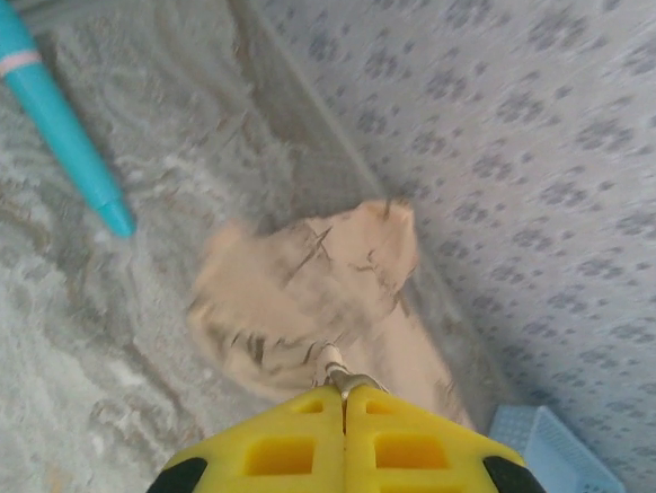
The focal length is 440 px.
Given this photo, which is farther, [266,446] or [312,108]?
[312,108]

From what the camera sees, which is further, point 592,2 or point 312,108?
point 312,108

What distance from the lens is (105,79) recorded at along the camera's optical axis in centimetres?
44.7

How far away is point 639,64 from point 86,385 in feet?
1.89

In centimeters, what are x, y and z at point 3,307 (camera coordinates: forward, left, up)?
(38.0, 27.8, -5.2)

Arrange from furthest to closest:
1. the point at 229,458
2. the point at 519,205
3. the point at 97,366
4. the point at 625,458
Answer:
the point at 625,458 → the point at 519,205 → the point at 97,366 → the point at 229,458

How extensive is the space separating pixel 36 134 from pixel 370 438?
1.494 ft

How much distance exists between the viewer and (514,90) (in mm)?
460

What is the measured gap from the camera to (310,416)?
0.252ft

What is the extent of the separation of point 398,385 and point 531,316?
0.25 meters

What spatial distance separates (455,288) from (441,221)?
0.456ft

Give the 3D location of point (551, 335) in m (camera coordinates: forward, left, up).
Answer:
(0.670, -0.344, -0.137)

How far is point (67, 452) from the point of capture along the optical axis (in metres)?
0.40

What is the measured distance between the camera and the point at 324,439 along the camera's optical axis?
0.07 meters

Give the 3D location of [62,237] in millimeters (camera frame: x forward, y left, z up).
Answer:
(411, 246, 8)

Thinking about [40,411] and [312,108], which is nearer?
[40,411]

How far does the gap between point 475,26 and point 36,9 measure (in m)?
0.43

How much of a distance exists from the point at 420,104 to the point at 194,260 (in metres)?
0.33

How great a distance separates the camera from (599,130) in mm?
435

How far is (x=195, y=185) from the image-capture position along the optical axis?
0.49 m

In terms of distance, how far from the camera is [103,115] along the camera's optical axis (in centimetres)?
44.2

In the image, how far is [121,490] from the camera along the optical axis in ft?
1.36

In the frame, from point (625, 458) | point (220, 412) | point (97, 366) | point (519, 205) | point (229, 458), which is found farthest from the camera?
point (625, 458)
